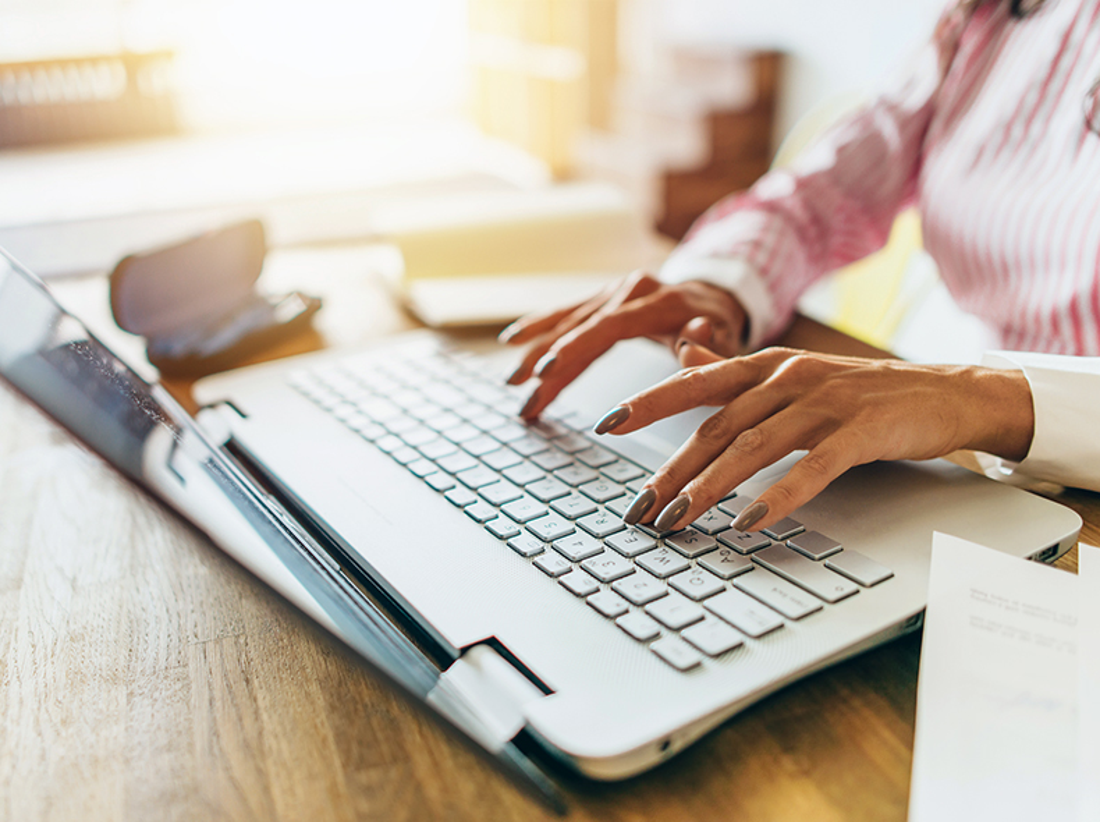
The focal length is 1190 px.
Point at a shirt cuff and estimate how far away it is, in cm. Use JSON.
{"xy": [731, 283], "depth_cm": 70.9}
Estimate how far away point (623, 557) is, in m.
0.44
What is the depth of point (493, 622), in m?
0.42
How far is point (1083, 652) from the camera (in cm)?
39.8
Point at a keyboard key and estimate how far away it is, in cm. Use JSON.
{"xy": [805, 573], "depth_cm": 43.0}
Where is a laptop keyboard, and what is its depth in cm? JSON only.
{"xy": [585, 507], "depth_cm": 48.0}
